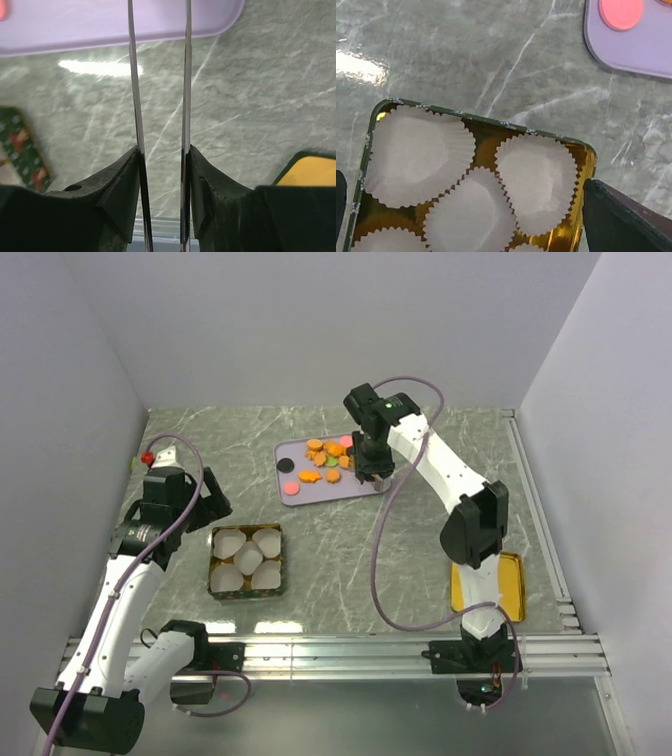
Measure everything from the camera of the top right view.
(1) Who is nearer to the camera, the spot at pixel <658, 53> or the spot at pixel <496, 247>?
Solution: The spot at pixel <496, 247> is closer.
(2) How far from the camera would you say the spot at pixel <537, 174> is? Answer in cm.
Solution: Around 33.3 centimetres.
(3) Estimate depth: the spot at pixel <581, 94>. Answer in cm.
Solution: It's about 37.9 centimetres away.
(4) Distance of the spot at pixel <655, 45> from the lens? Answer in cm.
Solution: I'd estimate 40.2 centimetres.
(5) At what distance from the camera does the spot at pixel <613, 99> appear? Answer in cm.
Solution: About 39.0 centimetres from the camera.
